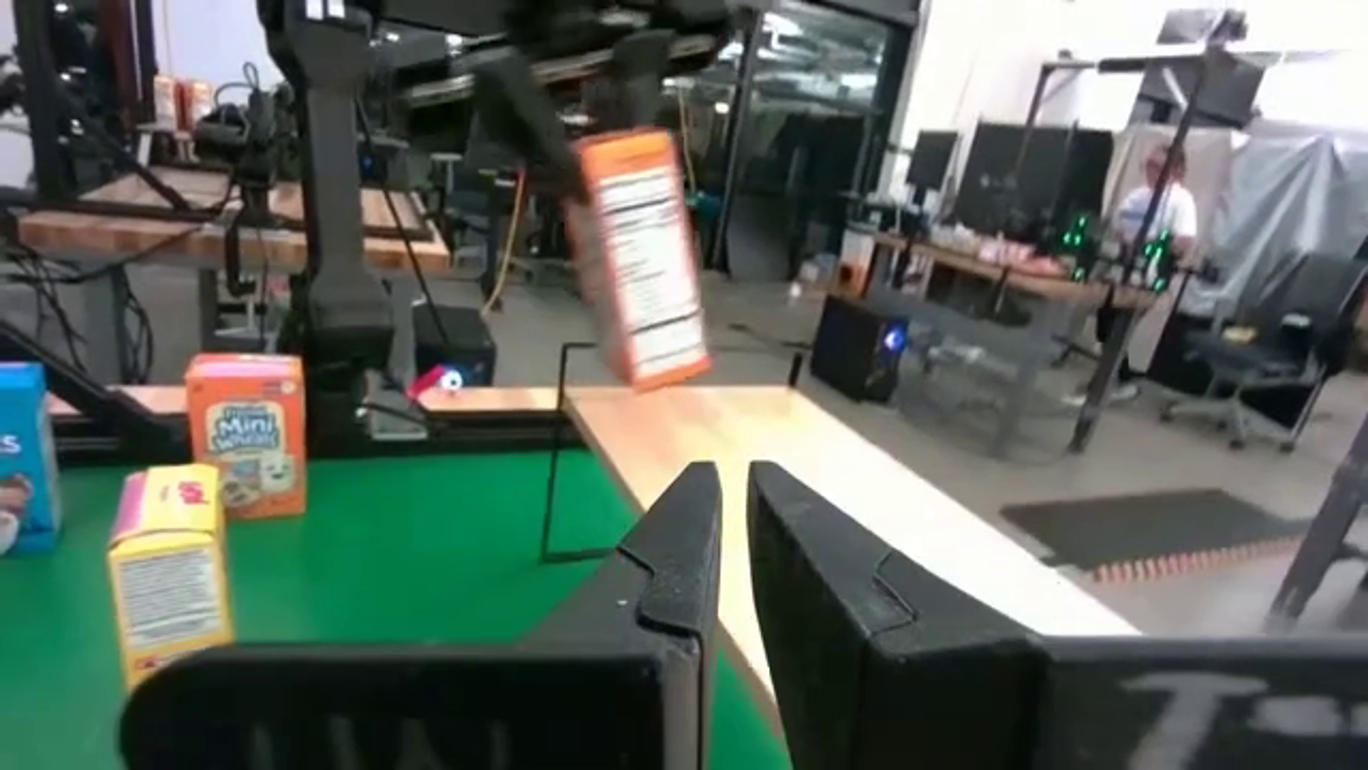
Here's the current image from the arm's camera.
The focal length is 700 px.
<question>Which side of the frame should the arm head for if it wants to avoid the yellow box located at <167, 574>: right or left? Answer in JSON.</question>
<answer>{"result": "right"}</answer>
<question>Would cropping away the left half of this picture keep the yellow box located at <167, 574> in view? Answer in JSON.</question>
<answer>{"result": "no"}</answer>
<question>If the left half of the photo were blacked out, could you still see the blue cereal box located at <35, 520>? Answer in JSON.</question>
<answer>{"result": "no"}</answer>
